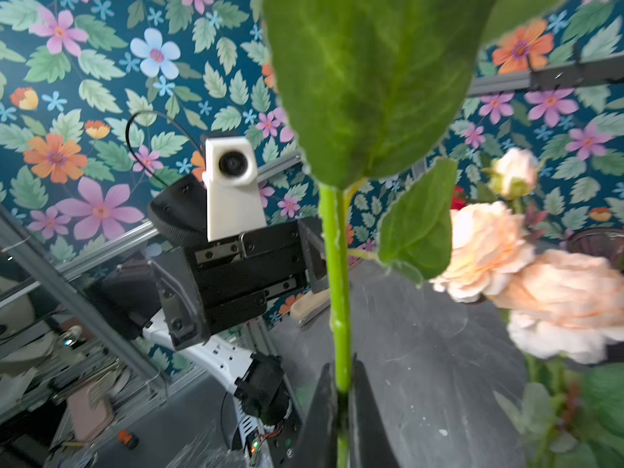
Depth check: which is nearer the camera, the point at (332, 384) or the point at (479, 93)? the point at (332, 384)
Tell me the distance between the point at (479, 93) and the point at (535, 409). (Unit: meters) 0.670 m
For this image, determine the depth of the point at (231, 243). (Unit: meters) 0.228 m
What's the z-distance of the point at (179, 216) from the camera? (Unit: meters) 0.274 m
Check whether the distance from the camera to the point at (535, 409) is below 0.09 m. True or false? false
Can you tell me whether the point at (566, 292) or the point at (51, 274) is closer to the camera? the point at (566, 292)
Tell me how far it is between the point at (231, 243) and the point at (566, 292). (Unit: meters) 0.234 m
